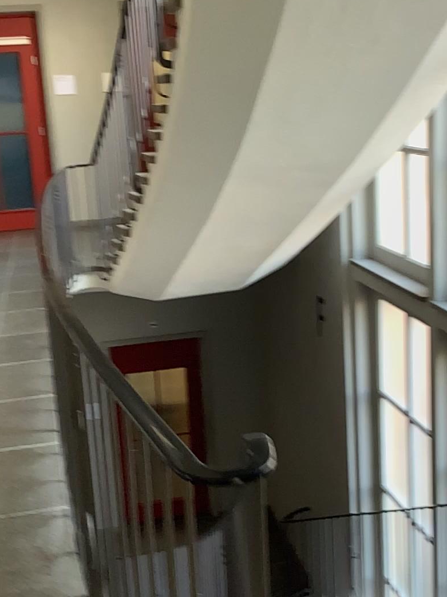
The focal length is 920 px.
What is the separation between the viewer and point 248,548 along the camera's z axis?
164 centimetres

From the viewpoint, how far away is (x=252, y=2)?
380cm

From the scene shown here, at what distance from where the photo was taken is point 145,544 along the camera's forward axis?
1.89m

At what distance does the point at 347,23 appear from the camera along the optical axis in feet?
13.1

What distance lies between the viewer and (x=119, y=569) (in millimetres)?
2074

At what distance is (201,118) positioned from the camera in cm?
469

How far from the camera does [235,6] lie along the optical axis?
3845 millimetres

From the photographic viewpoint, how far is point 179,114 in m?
4.71

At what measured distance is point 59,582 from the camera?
291 centimetres
